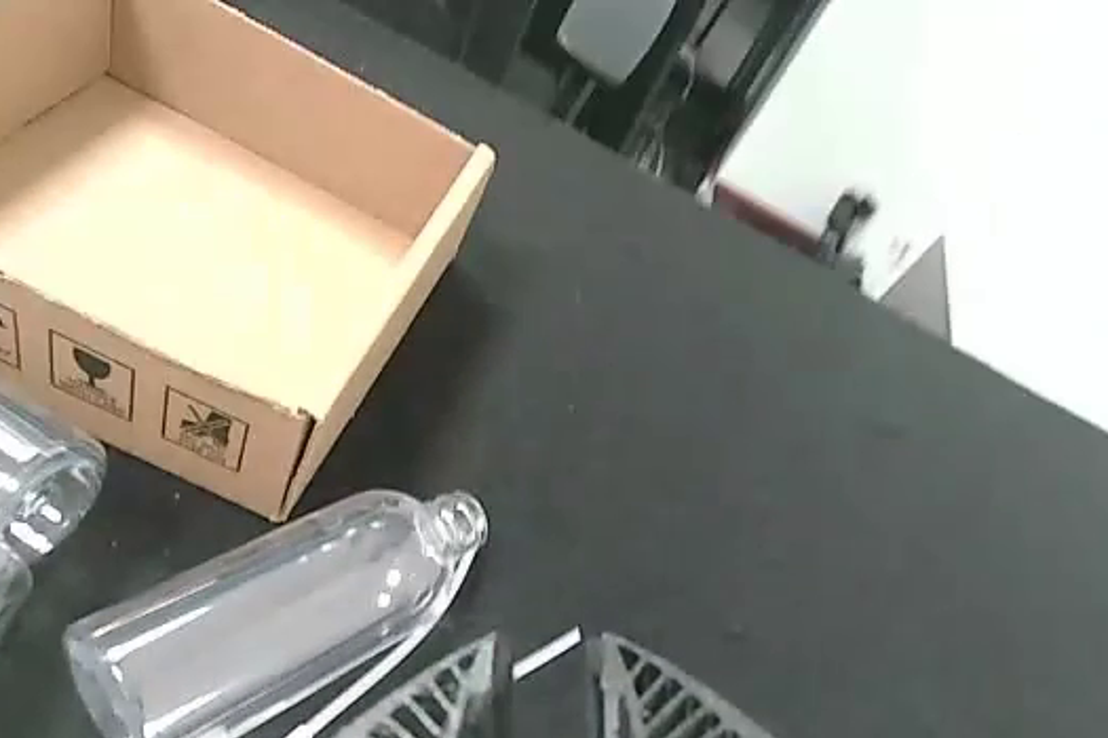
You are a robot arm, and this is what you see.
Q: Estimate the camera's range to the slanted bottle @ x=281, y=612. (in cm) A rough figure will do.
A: Roughly 24 centimeters from the viewpoint.
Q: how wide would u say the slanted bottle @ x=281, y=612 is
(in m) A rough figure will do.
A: I'd estimate 0.04 meters.
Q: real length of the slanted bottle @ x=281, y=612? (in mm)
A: Somewhere around 122 millimeters.
